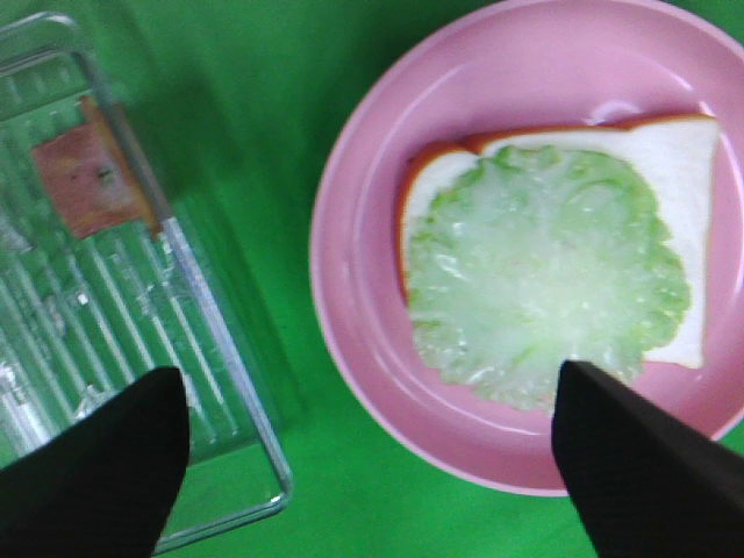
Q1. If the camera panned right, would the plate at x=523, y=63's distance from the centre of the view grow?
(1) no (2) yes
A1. 1

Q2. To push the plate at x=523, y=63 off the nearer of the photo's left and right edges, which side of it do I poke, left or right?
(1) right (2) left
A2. 2

